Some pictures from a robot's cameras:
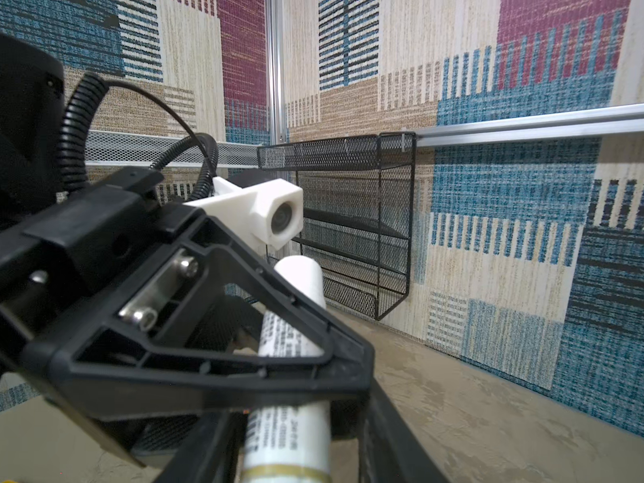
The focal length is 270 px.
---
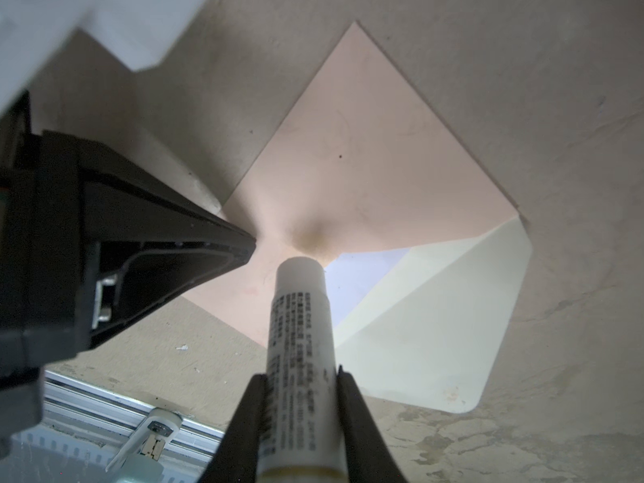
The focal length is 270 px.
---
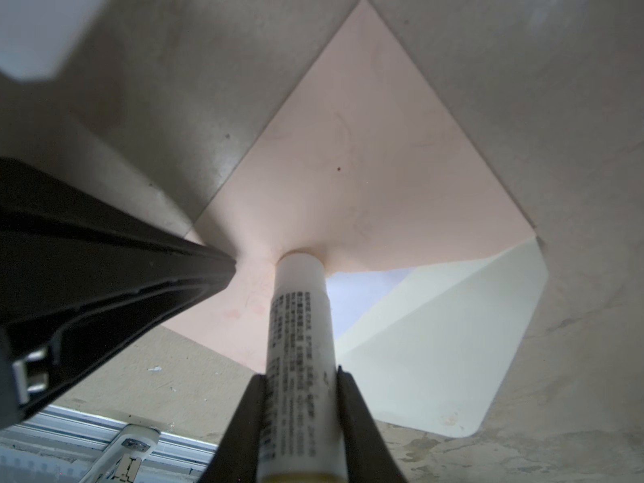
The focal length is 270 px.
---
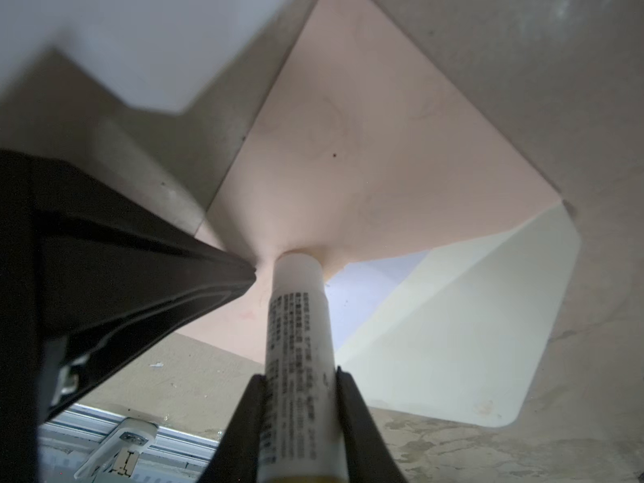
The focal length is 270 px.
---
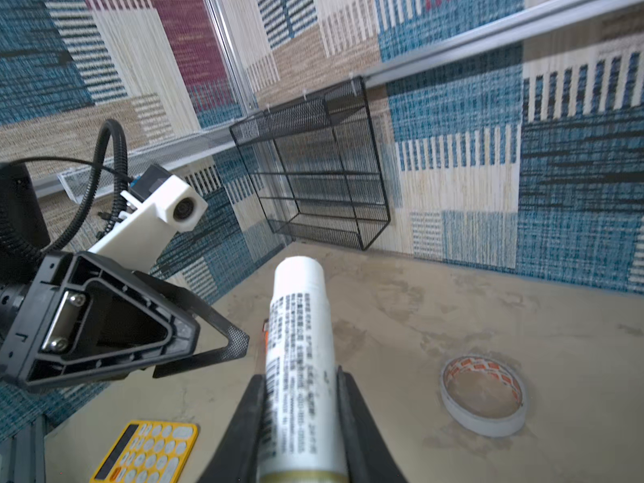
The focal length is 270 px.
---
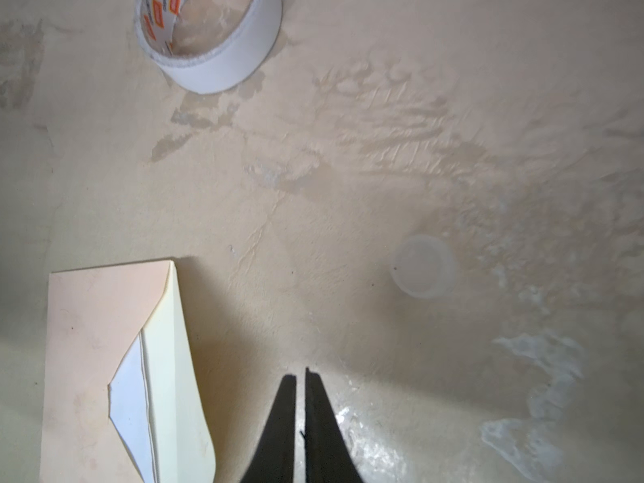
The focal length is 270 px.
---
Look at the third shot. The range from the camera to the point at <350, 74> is 8.7 cm.
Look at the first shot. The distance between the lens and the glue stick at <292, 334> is 9.3 cm.
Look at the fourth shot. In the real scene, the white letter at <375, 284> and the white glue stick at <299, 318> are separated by 5.0 cm, point to point.
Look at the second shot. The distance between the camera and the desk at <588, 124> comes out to 12.4 cm.
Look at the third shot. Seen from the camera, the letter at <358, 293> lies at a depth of 13.8 cm.
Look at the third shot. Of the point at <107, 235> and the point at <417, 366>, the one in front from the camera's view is the point at <107, 235>.
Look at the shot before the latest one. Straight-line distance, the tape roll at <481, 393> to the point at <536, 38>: 45.8 cm.
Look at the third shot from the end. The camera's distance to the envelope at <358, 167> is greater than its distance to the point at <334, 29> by 2.3 cm.
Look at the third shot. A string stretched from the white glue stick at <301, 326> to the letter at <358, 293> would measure 5.0 cm.
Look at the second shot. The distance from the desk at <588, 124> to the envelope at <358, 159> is 9.6 cm.
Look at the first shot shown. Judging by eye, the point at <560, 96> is 40.8 cm from the camera.
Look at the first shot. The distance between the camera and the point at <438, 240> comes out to 55.6 cm.
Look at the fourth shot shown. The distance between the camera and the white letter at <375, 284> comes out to 13.3 cm.
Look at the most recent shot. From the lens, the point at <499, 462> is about 12.6 cm away.
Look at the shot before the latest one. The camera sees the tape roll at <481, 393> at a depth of 37.0 cm.
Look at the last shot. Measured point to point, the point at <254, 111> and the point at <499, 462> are 20.7 cm apart.
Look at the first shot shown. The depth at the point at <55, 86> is 11.3 cm.
